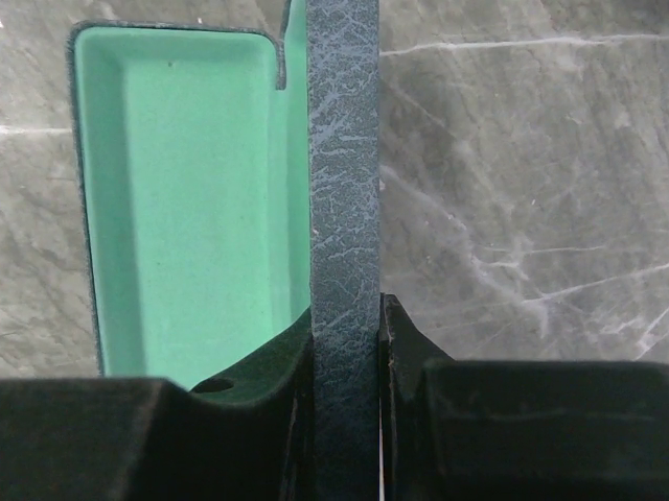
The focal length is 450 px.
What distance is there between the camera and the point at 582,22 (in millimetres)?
185

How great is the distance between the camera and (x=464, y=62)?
0.183m

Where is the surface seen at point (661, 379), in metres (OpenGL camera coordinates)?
(0.025, -0.010, -0.032)

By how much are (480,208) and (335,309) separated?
12.5cm

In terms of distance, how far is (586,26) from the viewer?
0.609ft

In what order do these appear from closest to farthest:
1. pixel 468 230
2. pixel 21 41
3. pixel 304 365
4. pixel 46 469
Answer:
pixel 46 469, pixel 304 365, pixel 21 41, pixel 468 230

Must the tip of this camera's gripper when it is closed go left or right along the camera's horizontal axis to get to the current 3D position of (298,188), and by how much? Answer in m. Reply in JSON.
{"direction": "left", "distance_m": 0.021}

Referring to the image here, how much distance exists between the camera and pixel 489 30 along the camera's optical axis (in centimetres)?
18.2

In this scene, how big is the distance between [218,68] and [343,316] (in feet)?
0.382

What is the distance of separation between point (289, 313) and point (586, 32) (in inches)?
6.91

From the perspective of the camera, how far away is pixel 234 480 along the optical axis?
52 millimetres

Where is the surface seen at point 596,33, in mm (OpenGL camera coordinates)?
(115, 95, -187)

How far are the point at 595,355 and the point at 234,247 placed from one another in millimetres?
190

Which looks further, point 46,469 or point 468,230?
point 468,230

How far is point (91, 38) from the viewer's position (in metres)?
0.161

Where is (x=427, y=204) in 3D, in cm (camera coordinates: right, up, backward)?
(4.1, 2.0, -19.5)

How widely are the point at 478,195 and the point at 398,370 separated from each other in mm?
136

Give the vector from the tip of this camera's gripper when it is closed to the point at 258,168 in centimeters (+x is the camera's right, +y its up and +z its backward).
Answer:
(-3.7, 4.9, -2.7)

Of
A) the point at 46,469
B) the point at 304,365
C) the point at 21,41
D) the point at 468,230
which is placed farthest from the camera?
the point at 468,230

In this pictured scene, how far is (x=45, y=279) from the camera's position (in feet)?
0.601

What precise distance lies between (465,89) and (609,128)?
74mm

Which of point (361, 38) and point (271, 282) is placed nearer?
point (361, 38)

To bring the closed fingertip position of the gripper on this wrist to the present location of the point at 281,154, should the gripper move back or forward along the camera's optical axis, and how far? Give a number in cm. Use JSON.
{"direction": "forward", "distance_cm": 2.3}

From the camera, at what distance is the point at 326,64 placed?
91 mm

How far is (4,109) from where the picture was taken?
168 millimetres

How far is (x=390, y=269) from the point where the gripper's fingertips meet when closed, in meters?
0.055
